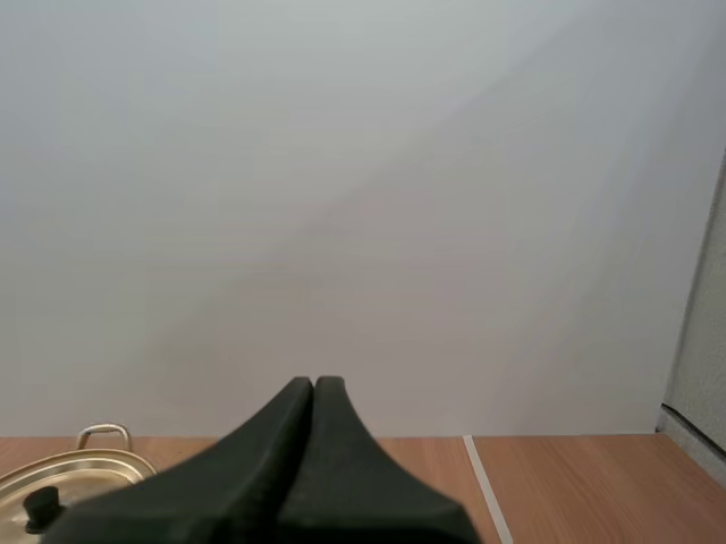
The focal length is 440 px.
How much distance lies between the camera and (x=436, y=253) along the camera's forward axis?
50.0cm

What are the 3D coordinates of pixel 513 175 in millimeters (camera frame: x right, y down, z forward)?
(160, -110, 477)

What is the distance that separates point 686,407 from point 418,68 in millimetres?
523

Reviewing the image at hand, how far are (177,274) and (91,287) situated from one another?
10.2 cm

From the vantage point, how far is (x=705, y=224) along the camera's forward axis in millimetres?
502

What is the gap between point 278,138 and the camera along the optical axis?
0.46 metres

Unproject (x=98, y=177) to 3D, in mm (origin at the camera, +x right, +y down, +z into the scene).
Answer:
(-285, -106, 463)

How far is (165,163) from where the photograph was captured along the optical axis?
0.46 metres

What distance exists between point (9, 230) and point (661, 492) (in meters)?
0.78

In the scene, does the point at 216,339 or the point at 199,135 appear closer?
the point at 199,135

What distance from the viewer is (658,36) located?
441 mm

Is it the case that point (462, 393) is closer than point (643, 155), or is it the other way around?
point (643, 155)

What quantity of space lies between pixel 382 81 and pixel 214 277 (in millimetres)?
281

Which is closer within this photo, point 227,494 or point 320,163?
point 227,494

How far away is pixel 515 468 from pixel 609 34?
19.09 inches

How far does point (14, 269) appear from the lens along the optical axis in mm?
491

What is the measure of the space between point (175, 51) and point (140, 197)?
0.504 feet

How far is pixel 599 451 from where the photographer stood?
21.62 inches

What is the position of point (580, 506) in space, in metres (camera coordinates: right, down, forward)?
(0.230, 0.247, 0.466)

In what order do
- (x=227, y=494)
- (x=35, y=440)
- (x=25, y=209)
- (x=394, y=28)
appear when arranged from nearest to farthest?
(x=227, y=494) < (x=394, y=28) < (x=25, y=209) < (x=35, y=440)

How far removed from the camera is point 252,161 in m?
0.46

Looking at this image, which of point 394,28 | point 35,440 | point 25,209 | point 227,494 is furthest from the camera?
point 35,440

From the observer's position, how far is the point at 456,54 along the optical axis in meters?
0.44
